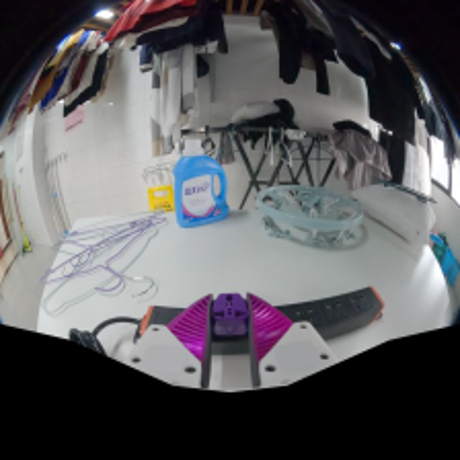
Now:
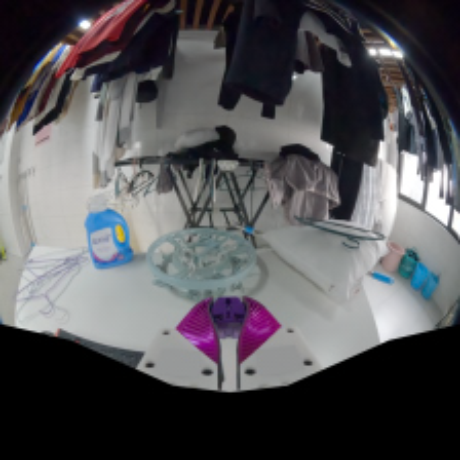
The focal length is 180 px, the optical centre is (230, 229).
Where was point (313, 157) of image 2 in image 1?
[365, 132]
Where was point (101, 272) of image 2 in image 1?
[192, 230]
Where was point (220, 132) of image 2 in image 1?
[279, 105]
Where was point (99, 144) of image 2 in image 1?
[159, 111]
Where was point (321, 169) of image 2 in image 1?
[374, 144]
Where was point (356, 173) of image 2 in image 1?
[400, 151]
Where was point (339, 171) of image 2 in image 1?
[388, 147]
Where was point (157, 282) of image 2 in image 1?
[273, 233]
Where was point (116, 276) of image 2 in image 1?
[215, 231]
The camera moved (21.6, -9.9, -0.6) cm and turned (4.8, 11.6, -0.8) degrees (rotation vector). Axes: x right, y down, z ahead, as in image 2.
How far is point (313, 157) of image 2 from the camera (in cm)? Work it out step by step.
In image 1: (365, 132)
Lens distortion: too large to triangulate
Depth ≈ 113.5 cm
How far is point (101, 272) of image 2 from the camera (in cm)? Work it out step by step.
In image 1: (192, 230)
Lens distortion: too large to triangulate
Depth ≈ 45.2 cm
